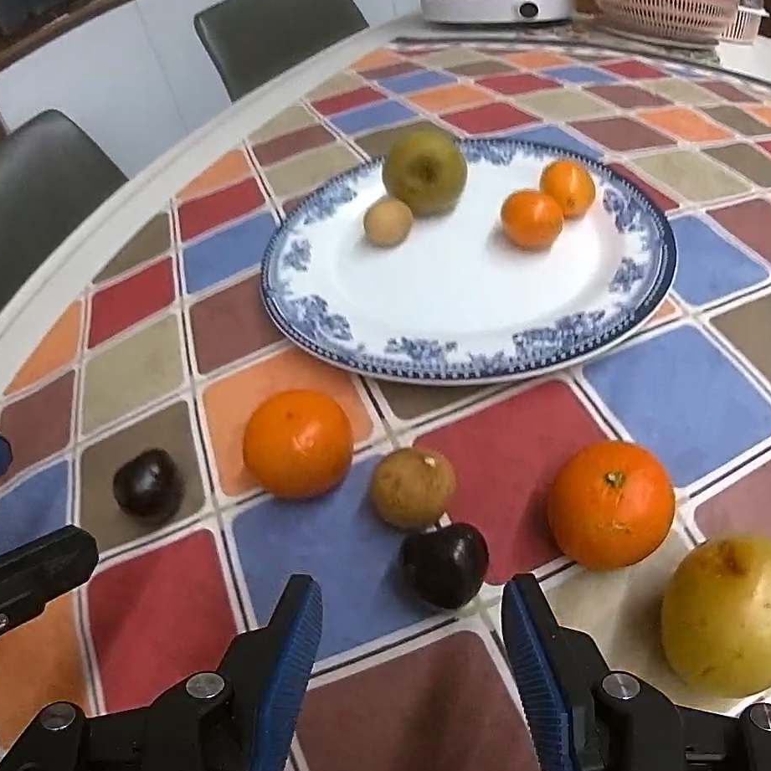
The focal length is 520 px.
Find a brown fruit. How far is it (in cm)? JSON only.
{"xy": [413, 486], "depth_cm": 16.4}
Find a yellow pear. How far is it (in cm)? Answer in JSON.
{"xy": [737, 613], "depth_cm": 10.6}
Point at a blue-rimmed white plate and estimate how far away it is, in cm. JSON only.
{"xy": [445, 366], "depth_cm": 20.1}
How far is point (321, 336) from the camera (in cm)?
22.1
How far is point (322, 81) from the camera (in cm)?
49.5
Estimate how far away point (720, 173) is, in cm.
28.2
